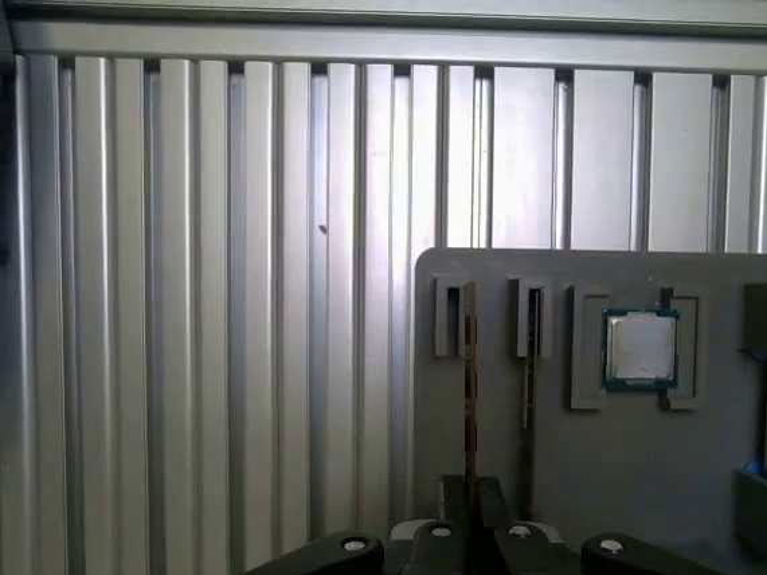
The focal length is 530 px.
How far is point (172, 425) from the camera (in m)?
0.259
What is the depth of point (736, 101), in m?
0.260
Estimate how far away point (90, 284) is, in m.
0.254
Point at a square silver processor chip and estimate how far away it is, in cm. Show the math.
Pixel: (640, 355)
Edges: (639, 388), (641, 311)
Span in the image = √((641 − 639)² + (388 − 311)²) = 77 px
Real span ≈ 3.6 cm
Depth = focal length × real span / span in the image = 530 × 3.6 / 77 = 24.8 cm
